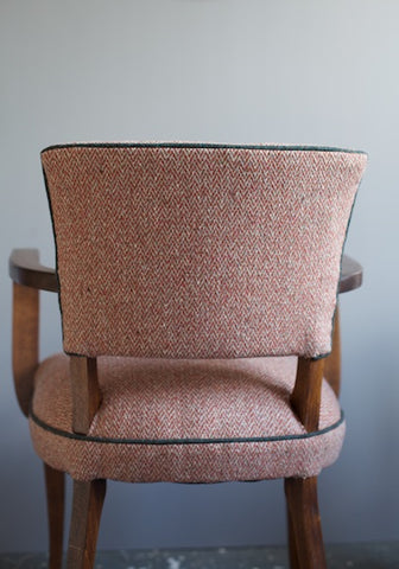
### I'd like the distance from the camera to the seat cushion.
The camera is 1.66 meters from the seat cushion.

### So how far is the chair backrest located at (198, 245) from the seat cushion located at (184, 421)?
Looks like 0.29 meters.

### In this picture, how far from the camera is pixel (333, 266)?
1.64 meters.

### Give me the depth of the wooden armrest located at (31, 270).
Estimated at 1.77 meters.

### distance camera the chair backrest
The chair backrest sits about 1.56 meters away.

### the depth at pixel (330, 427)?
I'd say 1.74 meters.

